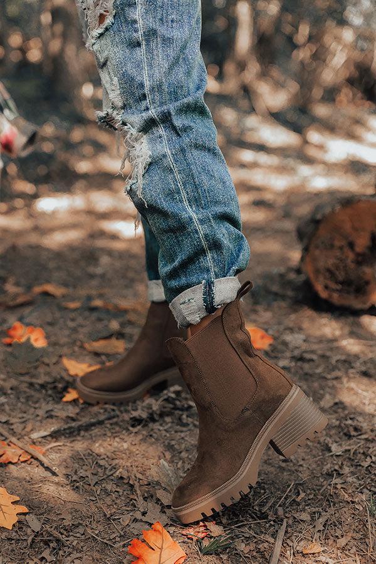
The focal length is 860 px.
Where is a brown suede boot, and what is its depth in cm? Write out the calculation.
Location: (235, 412)
Edges: (228, 504), (247, 282)
Size in the image = √((247 − 228)² + (504 − 282)²) = 223 px
Physical size ≈ 31.8 cm
Distance = focal length × physical size / size in the image = 860 × 31.8 / 223 = 122.6 cm
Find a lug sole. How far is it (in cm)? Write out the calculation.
Location: (280, 438)
Edges: (186, 523), (314, 404)
Size in the image = √((314 − 186)² + (523 − 404)²) = 175 px
Physical size ≈ 24.9 cm
Distance = focal length × physical size / size in the image = 860 × 24.9 / 175 = 122.4 cm
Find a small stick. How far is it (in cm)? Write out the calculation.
Location: (74, 426)
Edges: (30, 437), (118, 414)
Size in the image = √((118 − 30)² + (437 − 414)²) = 91 px
Physical size ≈ 15.4 cm
Distance = focal length × physical size / size in the image = 860 × 15.4 / 91 = 145.5 cm
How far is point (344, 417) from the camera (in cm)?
146.2
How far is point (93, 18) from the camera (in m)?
1.18
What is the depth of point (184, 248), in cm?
118.6
